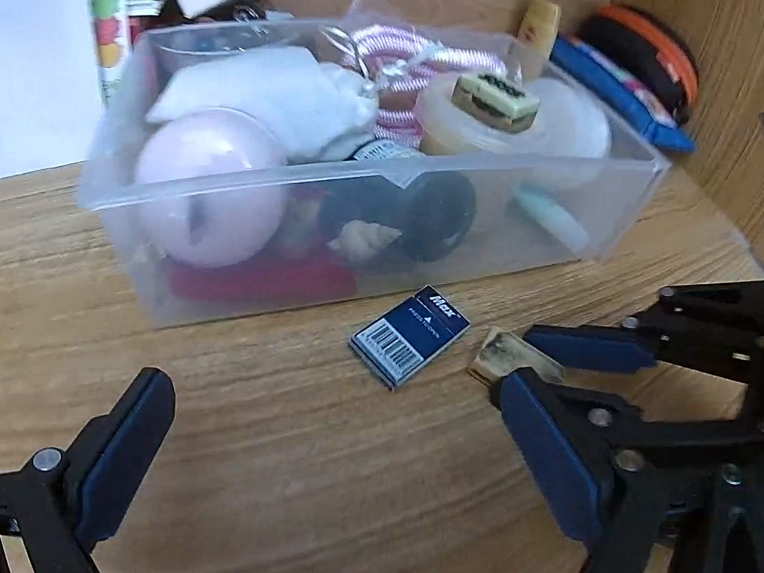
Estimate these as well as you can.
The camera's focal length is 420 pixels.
Centring the box @ (x=592, y=198) horizontally in the frame: does it need to travel right or left? Left.
Moving the blue card pack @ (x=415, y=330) toward the box @ (x=592, y=198): is that a move to the left or to the right in this view? Right.
if the fingers only open to 1 cm, is the blue card pack too wide for them? Reply YES or NO. YES.
Tell me if the blue card pack is up or down from the box @ (x=592, y=198) in this photo. Down.
